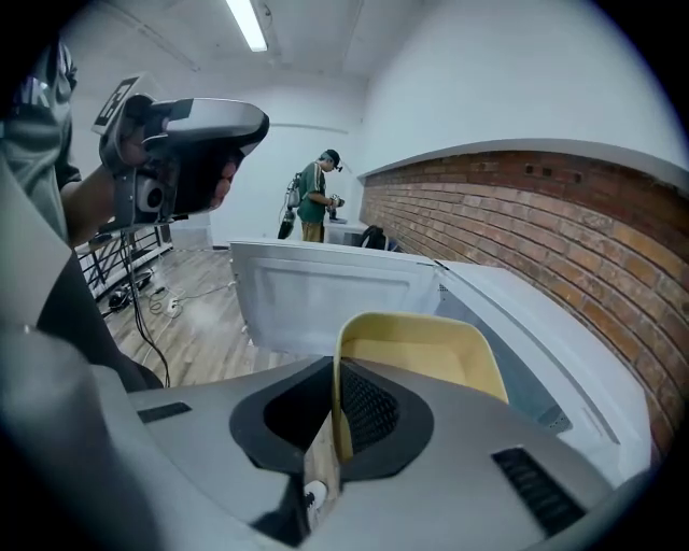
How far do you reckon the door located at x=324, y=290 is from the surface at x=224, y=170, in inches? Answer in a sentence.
The 3D distance between the door located at x=324, y=290 and the surface at x=224, y=170 comes to 8.4 inches.
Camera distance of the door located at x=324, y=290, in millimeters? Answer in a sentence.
Seen from the camera, the door located at x=324, y=290 lies at a depth of 272 millimeters.
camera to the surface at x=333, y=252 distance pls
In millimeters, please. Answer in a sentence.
From where the picture was taken, the surface at x=333, y=252 is about 240 millimeters away.
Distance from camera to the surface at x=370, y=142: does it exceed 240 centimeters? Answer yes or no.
no
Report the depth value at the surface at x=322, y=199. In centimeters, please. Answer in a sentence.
From the lens, the surface at x=322, y=199 is about 165.7 centimeters away.
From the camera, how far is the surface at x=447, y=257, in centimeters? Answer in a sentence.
The surface at x=447, y=257 has a depth from the camera of 80.4 centimeters.
